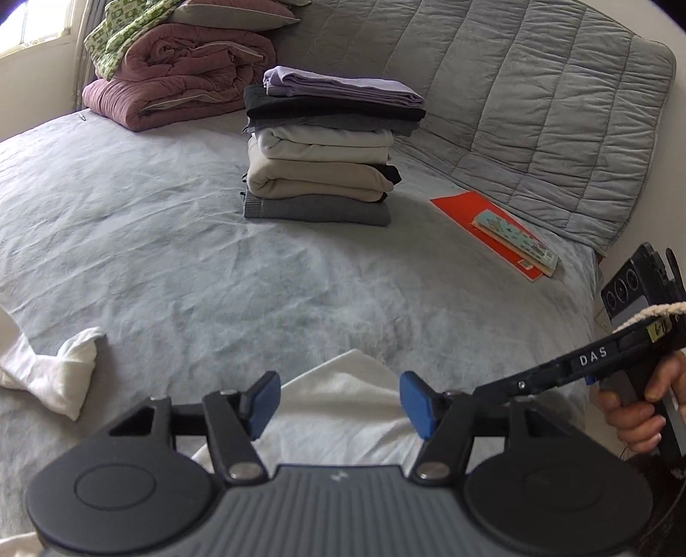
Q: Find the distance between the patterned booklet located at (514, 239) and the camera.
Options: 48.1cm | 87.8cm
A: 48.1cm
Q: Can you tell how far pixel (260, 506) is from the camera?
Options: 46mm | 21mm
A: 46mm
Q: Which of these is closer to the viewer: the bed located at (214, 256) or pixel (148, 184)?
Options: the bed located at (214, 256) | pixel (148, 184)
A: the bed located at (214, 256)
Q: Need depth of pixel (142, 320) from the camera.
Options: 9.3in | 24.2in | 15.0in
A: 9.3in
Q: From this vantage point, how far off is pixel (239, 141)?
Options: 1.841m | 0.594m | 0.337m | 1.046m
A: 0.594m
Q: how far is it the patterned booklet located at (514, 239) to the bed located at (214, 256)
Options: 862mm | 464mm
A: 464mm
